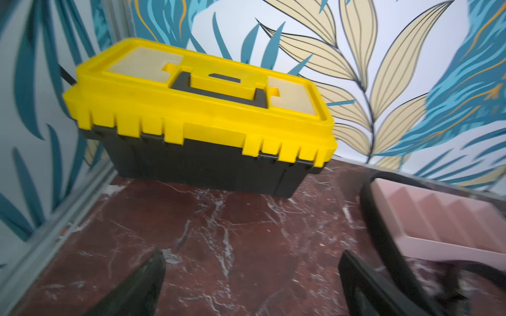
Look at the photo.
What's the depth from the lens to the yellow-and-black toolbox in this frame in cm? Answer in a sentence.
It's about 22.1 cm away.
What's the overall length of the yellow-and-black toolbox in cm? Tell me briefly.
34.5 cm.
